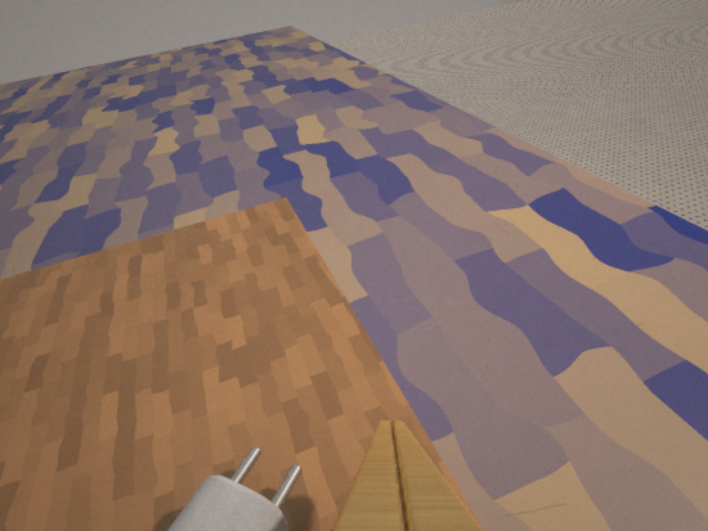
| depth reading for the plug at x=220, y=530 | 0.133 m |
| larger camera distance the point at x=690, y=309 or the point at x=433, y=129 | The point at x=433, y=129 |
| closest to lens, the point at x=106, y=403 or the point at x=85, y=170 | The point at x=106, y=403 |
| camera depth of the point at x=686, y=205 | 1.359 m |
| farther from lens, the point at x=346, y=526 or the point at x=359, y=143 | The point at x=359, y=143 |
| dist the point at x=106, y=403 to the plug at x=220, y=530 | 0.116 m |
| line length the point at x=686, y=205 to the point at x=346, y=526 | 1.641 m |
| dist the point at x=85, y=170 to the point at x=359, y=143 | 0.309 m |
